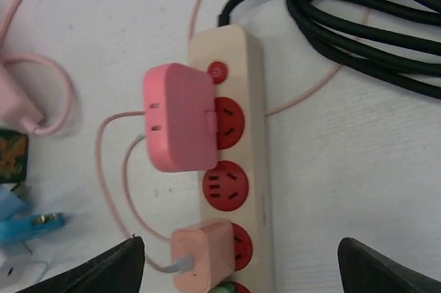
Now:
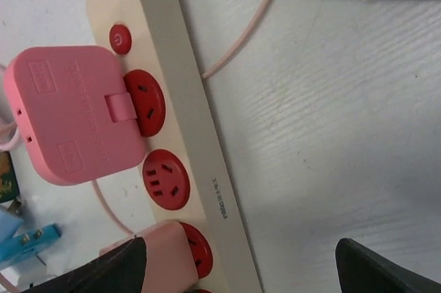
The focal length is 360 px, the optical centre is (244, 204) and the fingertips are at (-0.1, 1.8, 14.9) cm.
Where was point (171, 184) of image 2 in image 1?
[231, 189]
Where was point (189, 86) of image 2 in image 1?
[259, 119]
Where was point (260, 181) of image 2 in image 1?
[293, 202]
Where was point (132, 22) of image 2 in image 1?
[232, 63]
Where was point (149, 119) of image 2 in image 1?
[227, 136]
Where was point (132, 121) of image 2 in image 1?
[215, 134]
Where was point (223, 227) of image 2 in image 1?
[262, 231]
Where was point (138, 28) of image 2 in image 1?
[236, 69]
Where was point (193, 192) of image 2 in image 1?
[250, 199]
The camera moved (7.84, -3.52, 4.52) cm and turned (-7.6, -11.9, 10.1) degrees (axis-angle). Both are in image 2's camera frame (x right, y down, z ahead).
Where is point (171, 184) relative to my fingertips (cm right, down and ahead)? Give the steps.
Same point in image 1: (231, 189)
Lens distortion: small
With the camera's turn undone = (231, 189) rotated by (7.6, 11.9, -10.1) degrees = (300, 136)
Parallax in x = 300 - 171 = 129 px
Pixels from centre = 300 - 244 = 56 px
Depth = (focal length * move right - pixels from centre * move ahead) / parallax = (360 * 7.84 - 56 * 4.52) / 129 = (2822.4 - 253.12) / 129 = 2569.28 / 129 = 19.9 cm
Right of the camera = (x - centre x) * depth / focal length = (171 - 244) * 19.9 / 360 = -4.0 cm
Down from the camera = (y - centre y) * depth / focal length = (184 - 204) * 19.9 / 360 = -1.1 cm
Offset = (right, down, depth) - fingertips = (-4.0, -1.1, 19.9) - (-0.1, 1.8, 14.9) = (-3.9, -2.9, 5.0) cm
Would closing now pinch that exact spot? no
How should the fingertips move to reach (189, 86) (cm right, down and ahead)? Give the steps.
Same point in image 1: (259, 119)
Lens distortion: small
With the camera's turn undone = (259, 119) rotated by (7.6, 11.9, -10.1) degrees = (317, 55)
Parallax in x = 317 - 189 = 128 px
Pixels from centre = 317 - 244 = 73 px
Depth = (focal length * move right - pixels from centre * move ahead) / parallax = (360 * 7.84 - 73 * 4.52) / 128 = (2822.4 - 329.96) / 128 = 2492.44 / 128 = 19.5 cm
Right of the camera = (x - centre x) * depth / focal length = (189 - 244) * 19.5 / 360 = -3.0 cm
Down from the camera = (y - centre y) * depth / focal length = (86 - 204) * 19.5 / 360 = -6.4 cm
Offset = (right, down, depth) - fingertips = (-3.0, -6.4, 19.5) - (-0.1, 1.8, 14.9) = (-2.9, -8.2, 4.6) cm
Would closing now pinch that exact spot? no
